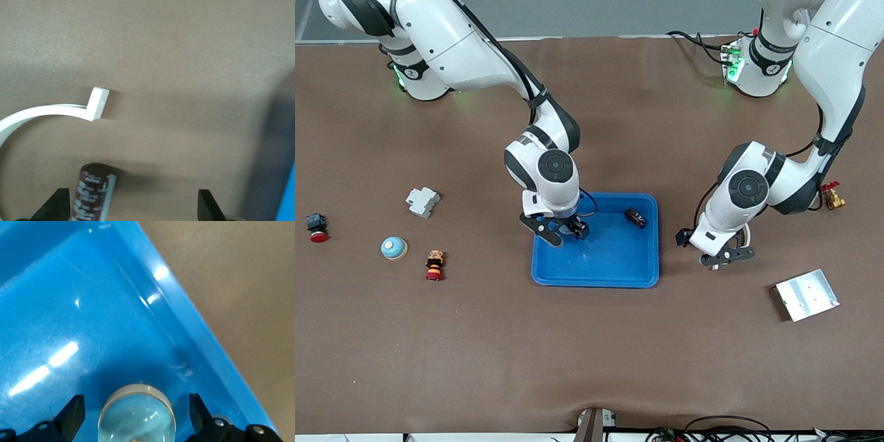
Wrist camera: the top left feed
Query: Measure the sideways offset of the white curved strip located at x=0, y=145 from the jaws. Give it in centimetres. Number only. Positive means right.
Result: -11.7
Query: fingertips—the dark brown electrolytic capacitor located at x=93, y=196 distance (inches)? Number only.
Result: 1.2
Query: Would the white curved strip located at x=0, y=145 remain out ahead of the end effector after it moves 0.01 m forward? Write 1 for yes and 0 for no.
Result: 1
